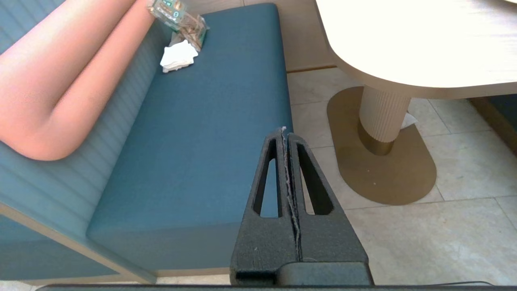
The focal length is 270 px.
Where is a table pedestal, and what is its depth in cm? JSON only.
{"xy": [385, 160], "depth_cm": 115.9}
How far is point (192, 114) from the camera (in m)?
0.852
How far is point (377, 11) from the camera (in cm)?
50.9
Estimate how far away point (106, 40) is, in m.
0.763
